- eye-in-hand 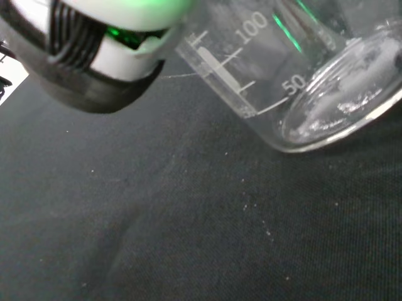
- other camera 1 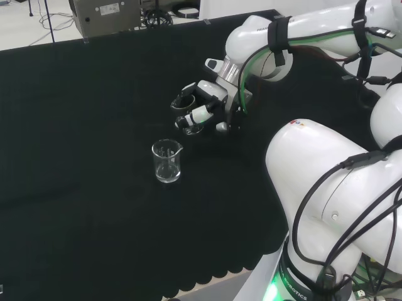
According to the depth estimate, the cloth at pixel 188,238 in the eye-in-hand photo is 13.5 cm from the camera.
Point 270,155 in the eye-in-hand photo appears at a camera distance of 13.9 cm.
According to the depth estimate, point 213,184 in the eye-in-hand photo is 14.7 cm from the camera.
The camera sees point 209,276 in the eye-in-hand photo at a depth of 11.8 cm.
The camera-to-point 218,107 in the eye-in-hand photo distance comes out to 18.5 cm.
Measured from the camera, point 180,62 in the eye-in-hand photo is 25.5 cm away.
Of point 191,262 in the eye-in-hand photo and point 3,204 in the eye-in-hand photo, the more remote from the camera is point 3,204 in the eye-in-hand photo.
